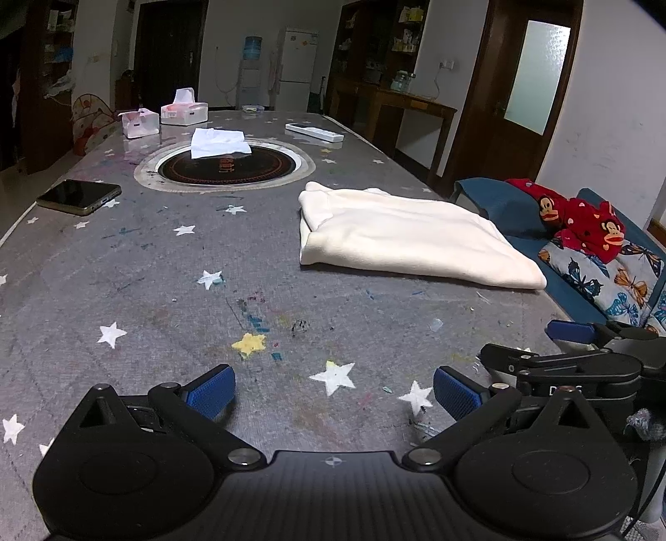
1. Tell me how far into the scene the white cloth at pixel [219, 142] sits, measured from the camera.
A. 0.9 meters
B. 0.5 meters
B. 0.5 meters
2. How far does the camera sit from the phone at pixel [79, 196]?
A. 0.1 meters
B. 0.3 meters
B. 0.3 meters
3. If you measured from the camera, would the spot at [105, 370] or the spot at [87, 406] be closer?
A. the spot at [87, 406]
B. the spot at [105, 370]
A. the spot at [87, 406]
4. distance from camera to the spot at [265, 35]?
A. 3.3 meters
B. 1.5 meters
A. 3.3 meters
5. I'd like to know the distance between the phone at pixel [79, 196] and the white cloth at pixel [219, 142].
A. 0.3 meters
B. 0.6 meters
A. 0.3 meters
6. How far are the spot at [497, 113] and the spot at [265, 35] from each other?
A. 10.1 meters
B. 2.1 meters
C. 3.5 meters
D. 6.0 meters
C. 3.5 meters
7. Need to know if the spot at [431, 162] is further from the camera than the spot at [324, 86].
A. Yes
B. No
B. No
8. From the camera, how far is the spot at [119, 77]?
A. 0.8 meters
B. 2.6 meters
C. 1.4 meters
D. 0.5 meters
B. 2.6 meters
